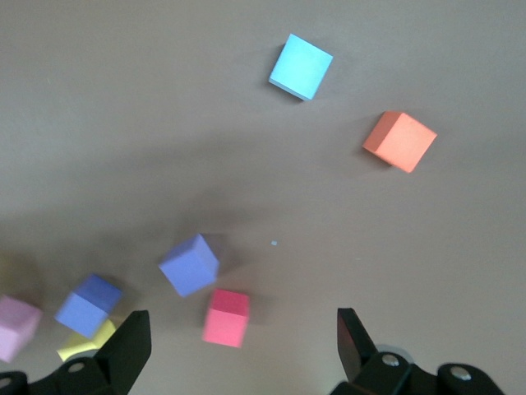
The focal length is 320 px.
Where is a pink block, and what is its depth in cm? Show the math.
Pixel: (227, 317)
Edges: (208, 314), (247, 322)
Size in pixels = sqrt((247 - 208)^2 + (322 - 314)^2) = 40 px
Actual size ≈ 6.4 cm
Depth = focal length * actual size / size in pixels = 320 * 6.4 / 40 = 51.2 cm
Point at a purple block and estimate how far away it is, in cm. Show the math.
Pixel: (191, 267)
Edges: (169, 280), (212, 253)
Size in pixels = sqrt((212 - 169)^2 + (280 - 253)^2) = 51 px
Actual size ≈ 7.7 cm
Depth = focal length * actual size / size in pixels = 320 * 7.7 / 51 = 48.3 cm
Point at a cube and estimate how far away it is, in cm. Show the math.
Pixel: (302, 65)
Edges: (279, 57), (322, 79)
Size in pixels = sqrt((322 - 279)^2 + (79 - 57)^2) = 48 px
Actual size ≈ 6.0 cm
Depth = focal length * actual size / size in pixels = 320 * 6.0 / 48 = 40.0 cm
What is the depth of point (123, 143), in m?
0.48
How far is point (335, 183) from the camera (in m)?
0.50
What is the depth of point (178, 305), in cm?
56.1
